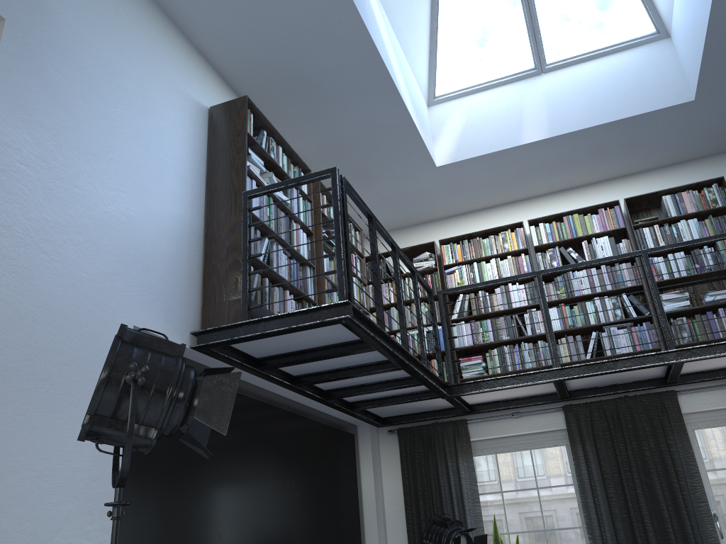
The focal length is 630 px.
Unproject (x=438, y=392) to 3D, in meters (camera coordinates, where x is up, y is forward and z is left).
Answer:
(-1.14, 4.92, -0.59)

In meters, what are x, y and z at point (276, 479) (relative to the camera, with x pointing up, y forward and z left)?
(-1.60, 4.30, 0.59)

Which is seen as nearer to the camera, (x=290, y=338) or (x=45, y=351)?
(x=45, y=351)

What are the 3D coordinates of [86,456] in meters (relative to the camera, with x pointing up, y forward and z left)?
(-0.87, 2.60, 1.15)

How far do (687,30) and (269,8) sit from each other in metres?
3.32

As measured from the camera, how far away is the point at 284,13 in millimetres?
4081

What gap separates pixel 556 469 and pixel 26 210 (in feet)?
15.9

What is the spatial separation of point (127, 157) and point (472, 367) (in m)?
3.72

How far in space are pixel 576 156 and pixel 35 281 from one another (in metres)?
4.82

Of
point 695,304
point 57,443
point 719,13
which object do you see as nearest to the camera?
point 57,443

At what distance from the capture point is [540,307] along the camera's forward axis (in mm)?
5778

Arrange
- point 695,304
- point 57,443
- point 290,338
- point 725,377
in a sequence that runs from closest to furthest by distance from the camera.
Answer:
point 57,443 < point 290,338 < point 725,377 < point 695,304

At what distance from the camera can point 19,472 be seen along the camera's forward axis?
2.29 metres

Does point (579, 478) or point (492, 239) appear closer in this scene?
point (579, 478)

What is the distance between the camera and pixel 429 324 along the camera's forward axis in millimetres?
6110

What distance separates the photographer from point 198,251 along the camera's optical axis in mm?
3760

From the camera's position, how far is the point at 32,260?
2.56 metres

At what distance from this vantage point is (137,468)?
9.96 feet

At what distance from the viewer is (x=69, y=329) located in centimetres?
267

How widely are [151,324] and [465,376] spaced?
338 cm

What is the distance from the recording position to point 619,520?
199 inches

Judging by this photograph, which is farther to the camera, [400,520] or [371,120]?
[400,520]

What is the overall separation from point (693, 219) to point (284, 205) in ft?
12.5
